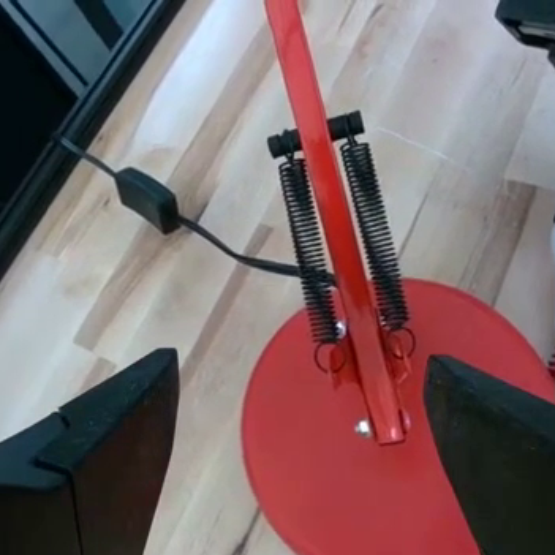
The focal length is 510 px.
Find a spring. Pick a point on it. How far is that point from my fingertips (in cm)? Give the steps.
Where the fingertips would meet: at (301, 378), depth ≈ 11.0 cm
Spring: at (356, 155), depth ≈ 16.7 cm
Forward = object depth - fingertip depth = 16.7 - 11.0 = 5.7 cm
Right of the fingertips ≈ 2.3 cm
Down from the fingertips ≈ -6.3 cm
Straight-line distance = √(forward² + right² + down²) = √(5.7² + 2.3² + (-6.3)²) = 8.8 cm
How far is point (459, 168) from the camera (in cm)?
30.5
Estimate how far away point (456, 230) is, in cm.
28.9
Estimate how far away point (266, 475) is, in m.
0.237
